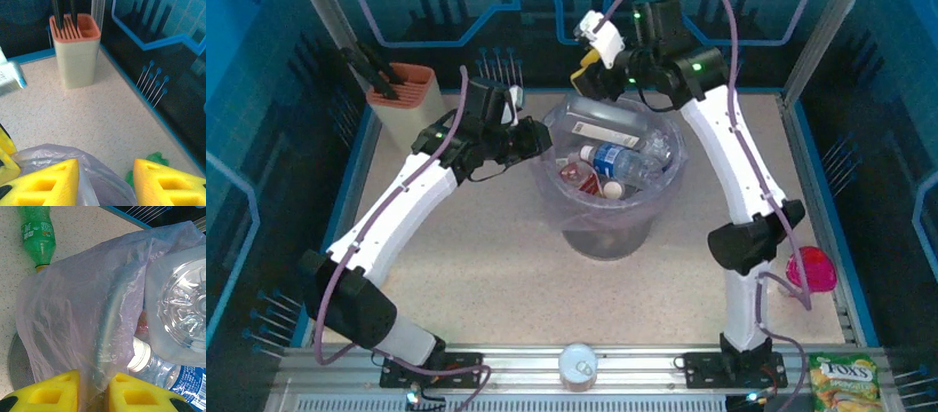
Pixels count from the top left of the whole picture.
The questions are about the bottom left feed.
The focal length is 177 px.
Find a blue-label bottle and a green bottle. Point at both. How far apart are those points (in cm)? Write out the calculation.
Blue-label bottle: at (188, 382), depth ≈ 15.0 cm
Green bottle: at (38, 233), depth ≈ 31.3 cm
Offset across the image ≈ 26.9 cm
Depth offset = 31.3 - 15.0 = 16.3 cm
Straight-line distance = sqrt(offset across the image^2 + depth offset^2) = sqrt(26.9^2 + 16.3^2) = 31.5 cm
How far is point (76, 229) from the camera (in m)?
0.441
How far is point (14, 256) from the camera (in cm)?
33.9
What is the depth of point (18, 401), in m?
0.060
